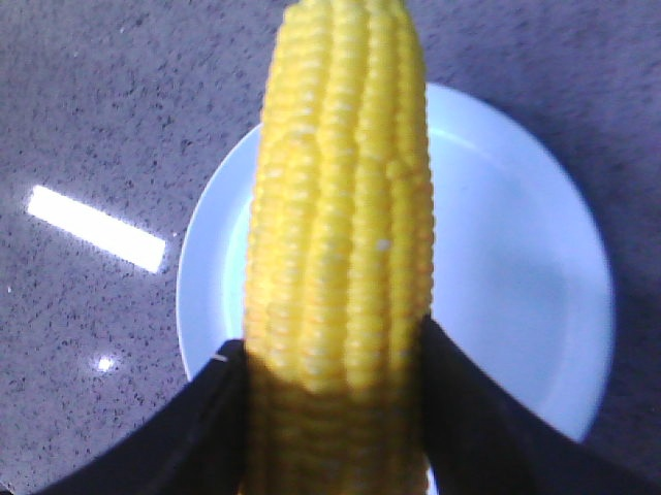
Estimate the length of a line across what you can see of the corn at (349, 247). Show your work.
Physical span ~ 3.8 cm
Edges: (249, 245), (430, 250)
Span in pixels = sqrt((430 - 249)**2 + (250 - 245)**2) = 181 px
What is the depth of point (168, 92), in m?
0.29
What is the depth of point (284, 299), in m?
0.10
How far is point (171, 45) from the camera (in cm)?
29.9
